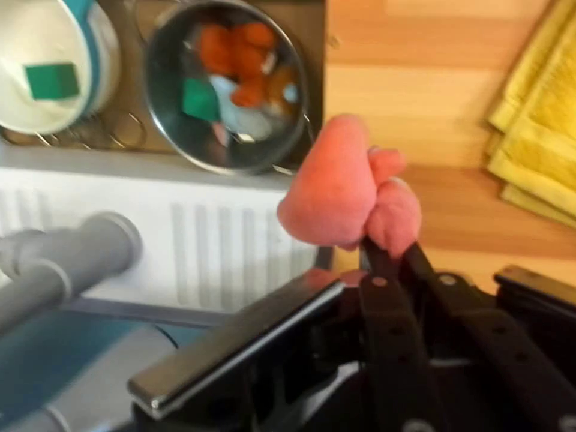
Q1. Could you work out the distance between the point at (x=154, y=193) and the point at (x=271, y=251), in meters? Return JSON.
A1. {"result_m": 0.098}

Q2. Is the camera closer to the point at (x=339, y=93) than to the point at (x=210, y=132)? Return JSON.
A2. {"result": true}

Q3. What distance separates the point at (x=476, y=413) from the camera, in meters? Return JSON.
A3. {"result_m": 0.079}

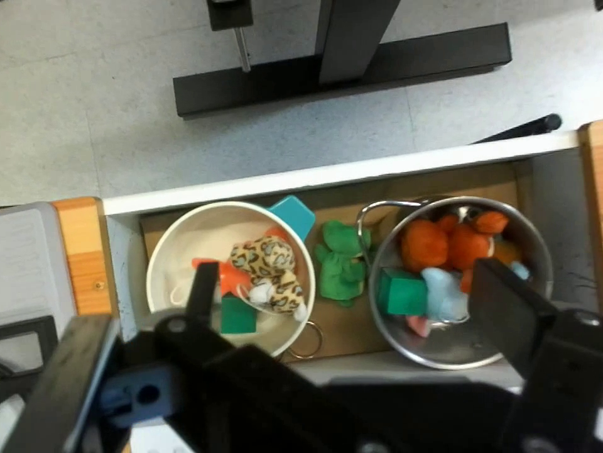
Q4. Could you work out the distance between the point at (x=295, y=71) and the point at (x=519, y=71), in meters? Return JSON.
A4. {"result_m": 0.409}

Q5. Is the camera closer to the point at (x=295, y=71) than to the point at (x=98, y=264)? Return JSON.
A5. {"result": false}

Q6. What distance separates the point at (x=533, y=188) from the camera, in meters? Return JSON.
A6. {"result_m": 0.389}

